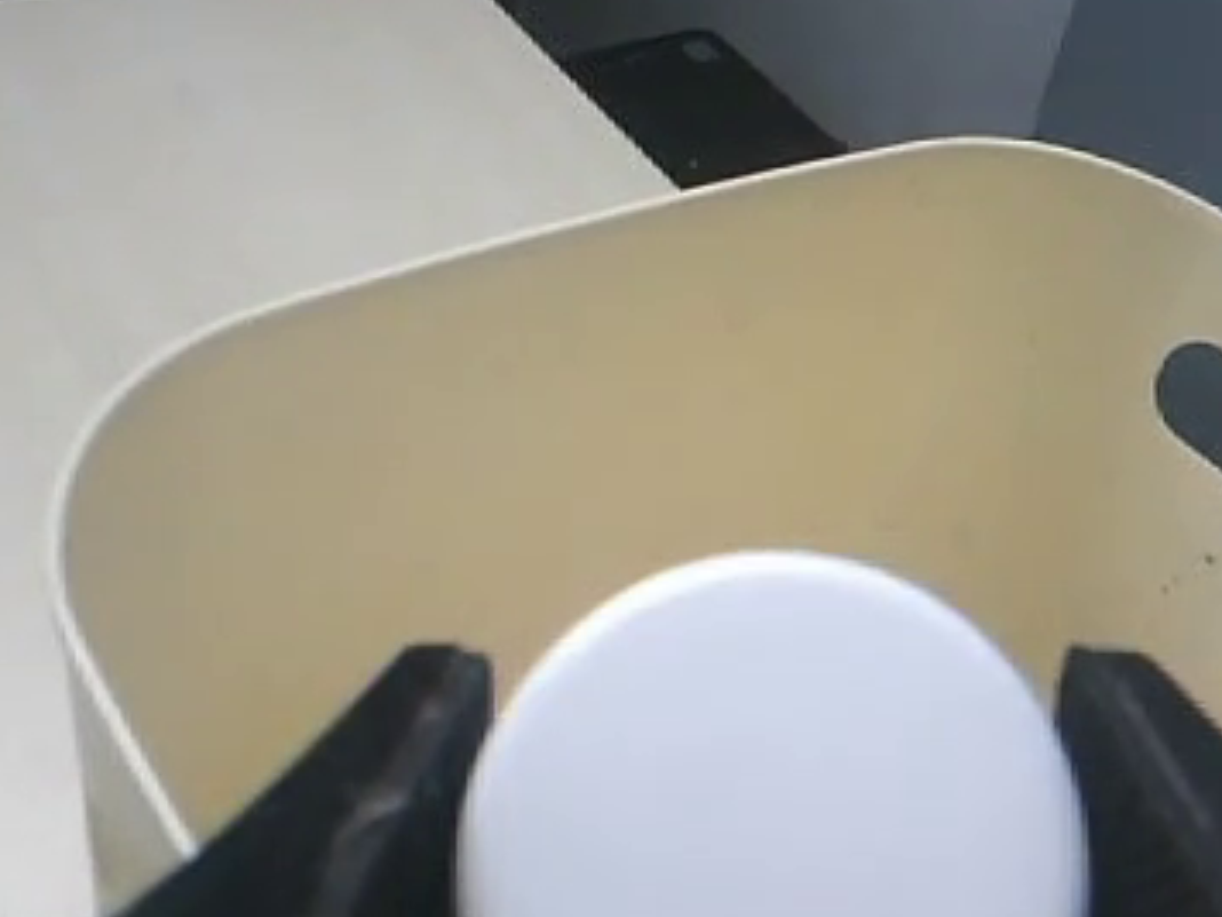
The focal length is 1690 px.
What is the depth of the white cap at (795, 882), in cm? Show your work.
Actual size ~ 3.3 cm
Opposite edges: (458, 882), (1086, 882)
Size in the image = 1086 - 458 = 628 px
Distance from the camera = focal length * actual size / size in the image = 1690 * 3.3 / 628 = 8.9 cm
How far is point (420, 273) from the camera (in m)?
0.268
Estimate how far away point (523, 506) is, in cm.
31.1
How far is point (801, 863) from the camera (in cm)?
9.2
